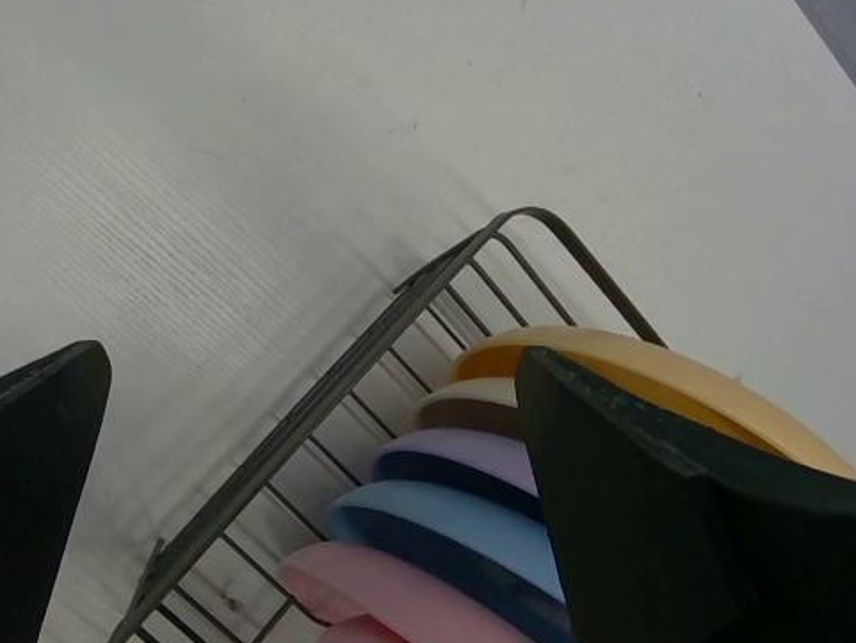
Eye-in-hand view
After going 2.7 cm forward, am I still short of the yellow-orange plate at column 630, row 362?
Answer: yes
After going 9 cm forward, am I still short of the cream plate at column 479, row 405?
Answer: no
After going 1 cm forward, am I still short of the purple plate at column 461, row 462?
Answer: yes
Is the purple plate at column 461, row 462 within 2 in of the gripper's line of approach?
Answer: no
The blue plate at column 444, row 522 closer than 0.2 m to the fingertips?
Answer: yes
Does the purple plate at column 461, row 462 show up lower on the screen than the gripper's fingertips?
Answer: yes
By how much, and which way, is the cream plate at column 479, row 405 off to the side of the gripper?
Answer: 2.3 in to the right
